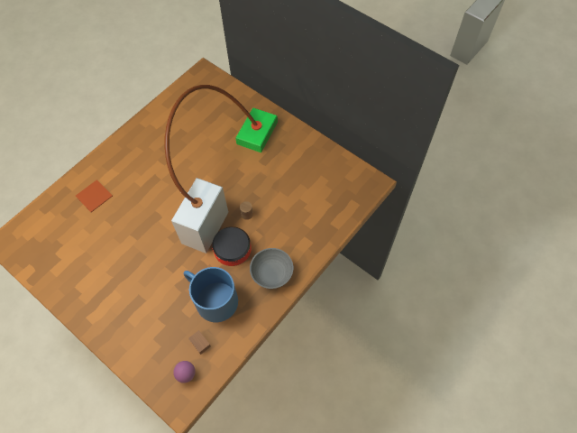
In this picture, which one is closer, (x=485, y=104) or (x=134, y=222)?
(x=134, y=222)

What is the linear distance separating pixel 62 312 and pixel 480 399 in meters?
1.422

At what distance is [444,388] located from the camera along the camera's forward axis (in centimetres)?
188.5

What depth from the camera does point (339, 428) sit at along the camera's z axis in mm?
1829

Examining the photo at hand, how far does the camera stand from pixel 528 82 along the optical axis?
99.56 inches

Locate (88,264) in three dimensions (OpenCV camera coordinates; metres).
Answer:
(-0.449, 0.109, 1.208)

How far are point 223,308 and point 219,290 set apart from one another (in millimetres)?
98

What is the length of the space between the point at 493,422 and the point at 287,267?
1.121 meters

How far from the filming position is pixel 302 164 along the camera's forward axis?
1.325 m

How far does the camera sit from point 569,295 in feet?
6.684

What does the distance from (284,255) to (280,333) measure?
0.871m

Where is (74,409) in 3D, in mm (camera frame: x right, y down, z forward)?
(-746, 671, 1871)

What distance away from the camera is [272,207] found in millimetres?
1271

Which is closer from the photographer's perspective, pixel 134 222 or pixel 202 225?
pixel 202 225

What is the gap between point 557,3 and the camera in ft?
9.102

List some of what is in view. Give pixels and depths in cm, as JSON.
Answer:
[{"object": "can", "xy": [232, 246], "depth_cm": 118.5}, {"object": "cylinder", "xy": [246, 210], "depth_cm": 122.5}]

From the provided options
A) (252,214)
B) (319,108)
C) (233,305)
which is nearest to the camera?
(233,305)

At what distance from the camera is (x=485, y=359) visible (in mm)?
1930
